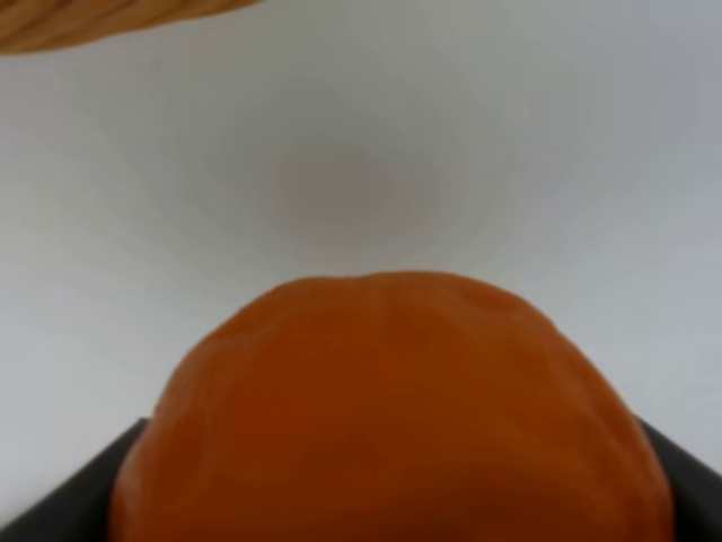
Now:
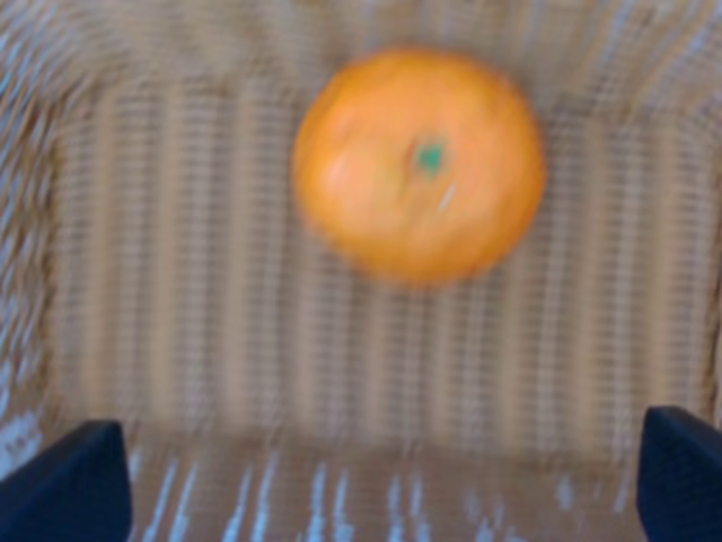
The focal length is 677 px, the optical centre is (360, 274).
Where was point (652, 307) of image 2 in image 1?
out of view
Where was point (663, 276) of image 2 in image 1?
out of view
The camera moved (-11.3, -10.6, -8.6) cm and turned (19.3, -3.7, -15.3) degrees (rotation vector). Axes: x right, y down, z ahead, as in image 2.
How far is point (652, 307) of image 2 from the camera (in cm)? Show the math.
Same point in image 1: out of view, so can't triangulate
Estimated depth ≈ 23.8 cm
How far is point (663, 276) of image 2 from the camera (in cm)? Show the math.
Same point in image 1: out of view, so can't triangulate
Estimated depth ≈ 23.8 cm
